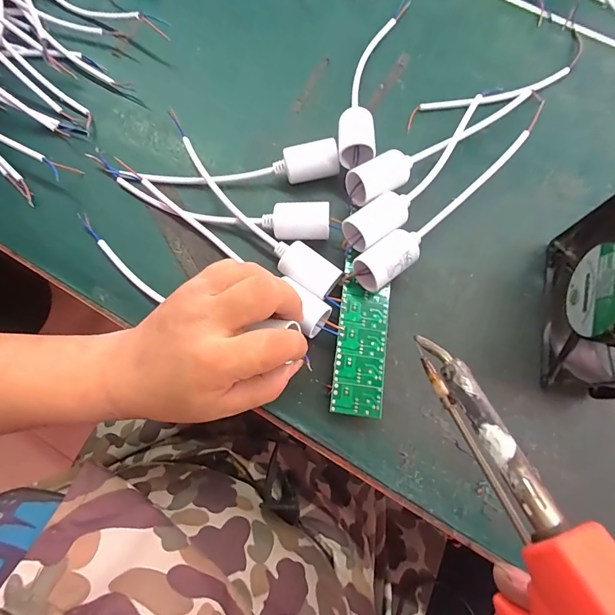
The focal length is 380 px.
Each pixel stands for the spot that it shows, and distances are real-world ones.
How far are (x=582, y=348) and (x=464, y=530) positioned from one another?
6.16 inches

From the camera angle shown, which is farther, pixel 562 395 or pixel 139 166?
pixel 139 166

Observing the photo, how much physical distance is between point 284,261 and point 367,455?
0.154 m

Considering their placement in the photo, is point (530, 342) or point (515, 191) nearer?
point (530, 342)

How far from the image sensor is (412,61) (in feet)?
1.173

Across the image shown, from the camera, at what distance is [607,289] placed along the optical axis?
9.23 inches

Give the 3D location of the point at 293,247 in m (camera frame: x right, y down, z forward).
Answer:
(-0.011, -0.045, 0.286)

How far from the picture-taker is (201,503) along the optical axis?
279 millimetres

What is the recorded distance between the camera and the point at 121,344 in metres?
0.236

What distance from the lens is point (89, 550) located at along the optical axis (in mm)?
179

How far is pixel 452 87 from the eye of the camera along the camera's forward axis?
35.3 centimetres

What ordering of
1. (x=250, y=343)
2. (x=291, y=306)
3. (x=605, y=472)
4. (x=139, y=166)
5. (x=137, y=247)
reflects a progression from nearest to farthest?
(x=250, y=343)
(x=291, y=306)
(x=605, y=472)
(x=139, y=166)
(x=137, y=247)

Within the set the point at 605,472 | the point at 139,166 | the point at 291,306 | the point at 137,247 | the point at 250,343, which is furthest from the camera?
the point at 137,247

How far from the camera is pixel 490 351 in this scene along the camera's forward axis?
29.4 cm

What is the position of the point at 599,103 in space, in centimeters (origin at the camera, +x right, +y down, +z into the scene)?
(26.5, -18.5, 34.7)

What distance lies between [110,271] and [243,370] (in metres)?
0.169

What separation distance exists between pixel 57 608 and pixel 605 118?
507 millimetres

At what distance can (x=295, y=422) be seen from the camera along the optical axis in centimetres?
27.9

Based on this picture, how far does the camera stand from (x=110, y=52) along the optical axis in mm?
355

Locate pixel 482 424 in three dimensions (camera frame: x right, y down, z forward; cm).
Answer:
(8.3, 5.5, 18.2)

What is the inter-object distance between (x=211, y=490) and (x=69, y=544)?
0.411 feet

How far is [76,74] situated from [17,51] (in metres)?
0.056
